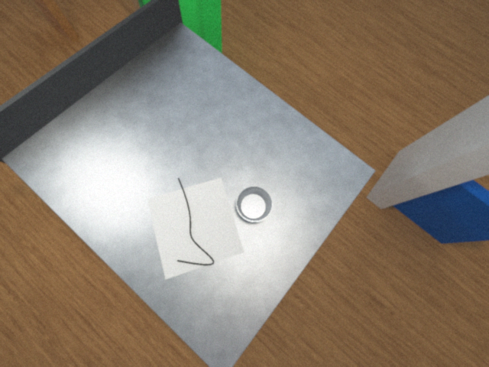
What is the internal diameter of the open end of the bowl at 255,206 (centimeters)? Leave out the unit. 13
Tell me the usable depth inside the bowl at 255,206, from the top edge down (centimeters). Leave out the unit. 5
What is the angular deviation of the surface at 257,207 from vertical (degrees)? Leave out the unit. 90
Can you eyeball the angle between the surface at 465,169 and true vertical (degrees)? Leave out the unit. 0
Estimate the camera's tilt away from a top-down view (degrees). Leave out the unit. 17
